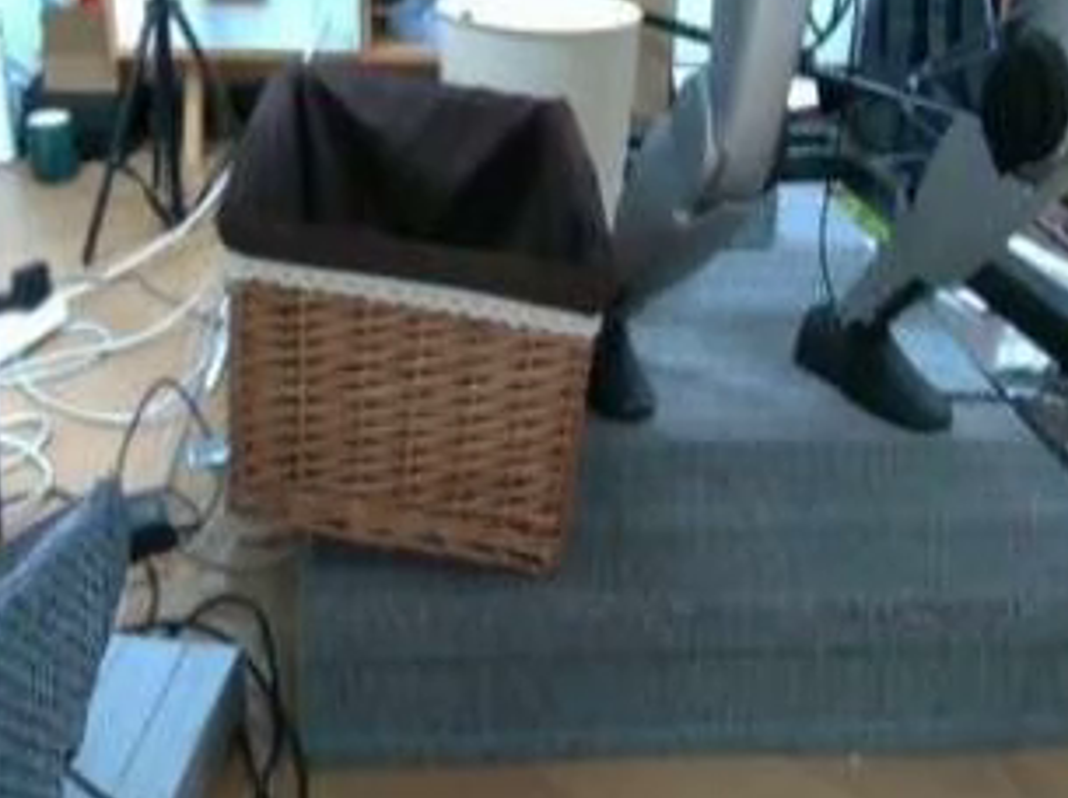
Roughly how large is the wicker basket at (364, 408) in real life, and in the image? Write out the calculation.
Real size ≈ 29.0 cm
Edges: (232, 387), (577, 444)
Size in the image = √((577 − 232)² + (444 − 387)²) = 350 px
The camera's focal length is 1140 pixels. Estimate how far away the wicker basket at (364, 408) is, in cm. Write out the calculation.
Distance = focal length × real size / size in the image = 1140 × 29.0 / 350 = 94.5 cm
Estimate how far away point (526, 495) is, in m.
0.973
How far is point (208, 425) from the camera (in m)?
1.456
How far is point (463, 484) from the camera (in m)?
0.969
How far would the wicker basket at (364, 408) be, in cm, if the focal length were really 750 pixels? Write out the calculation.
Distance = focal length × real size / size in the image = 750 × 29.0 / 350 = 62.1 cm
